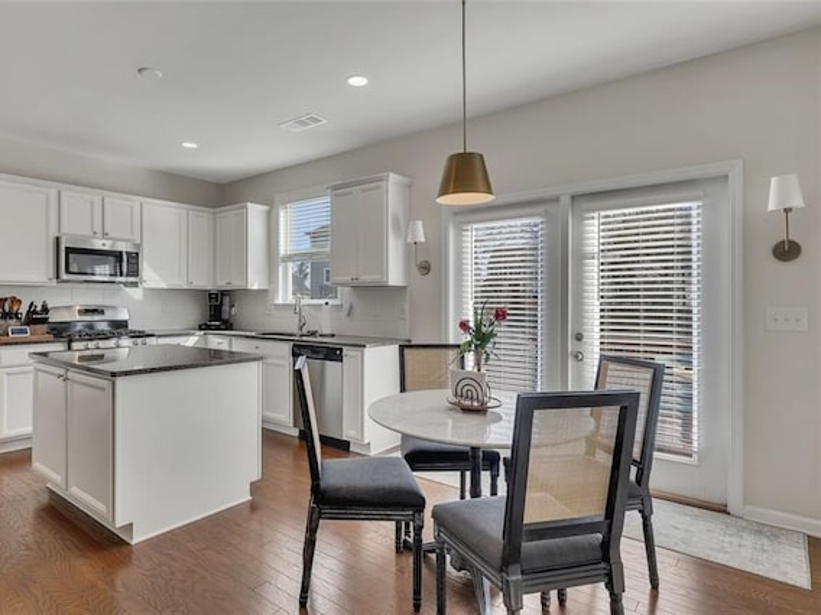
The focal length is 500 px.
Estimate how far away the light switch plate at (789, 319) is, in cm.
274.8
